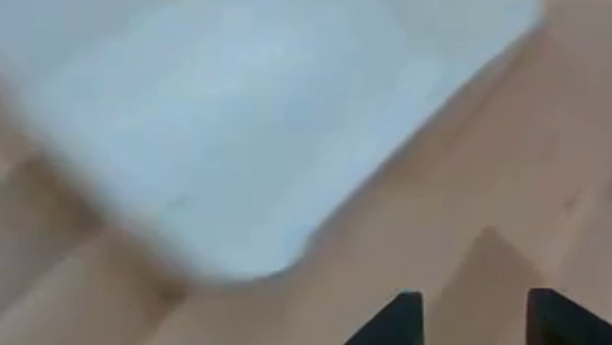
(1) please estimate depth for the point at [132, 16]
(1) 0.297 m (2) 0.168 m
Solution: (1)
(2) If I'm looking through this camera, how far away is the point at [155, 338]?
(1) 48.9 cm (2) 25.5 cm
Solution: (2)
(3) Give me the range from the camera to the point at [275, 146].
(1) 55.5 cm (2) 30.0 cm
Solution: (2)
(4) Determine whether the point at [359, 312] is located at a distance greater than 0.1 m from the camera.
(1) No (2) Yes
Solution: (2)
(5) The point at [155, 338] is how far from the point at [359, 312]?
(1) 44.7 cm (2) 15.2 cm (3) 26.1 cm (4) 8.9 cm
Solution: (4)
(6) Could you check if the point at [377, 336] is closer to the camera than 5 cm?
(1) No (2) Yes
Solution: (1)
